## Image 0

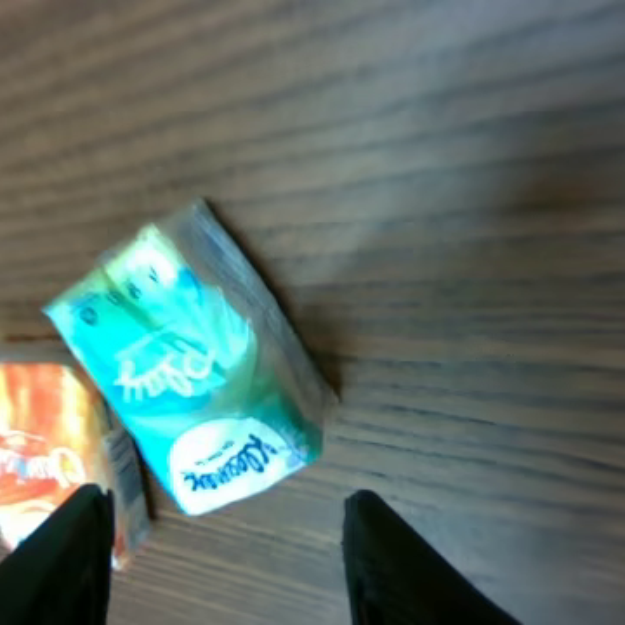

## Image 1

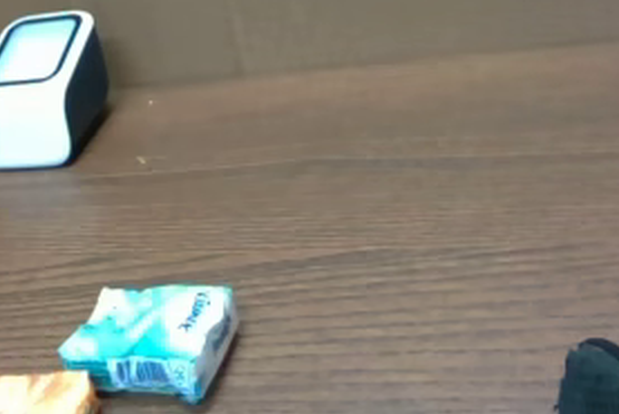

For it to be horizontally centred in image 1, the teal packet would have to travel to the right.
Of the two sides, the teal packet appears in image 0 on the left.
